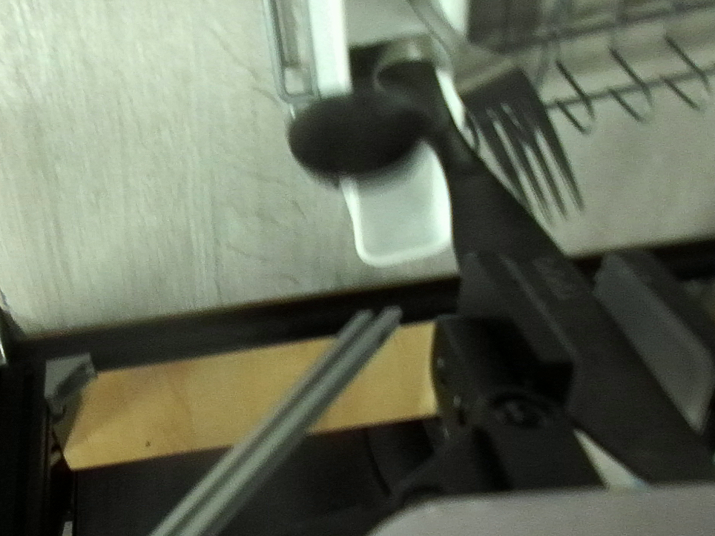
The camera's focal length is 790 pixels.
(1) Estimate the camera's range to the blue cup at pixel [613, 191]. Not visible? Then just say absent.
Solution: absent
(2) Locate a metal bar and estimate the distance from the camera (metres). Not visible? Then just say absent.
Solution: [209, 509], 0.41 m
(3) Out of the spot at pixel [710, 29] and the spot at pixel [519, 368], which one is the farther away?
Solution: the spot at pixel [710, 29]
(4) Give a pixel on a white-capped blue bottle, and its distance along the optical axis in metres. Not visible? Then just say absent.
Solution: absent
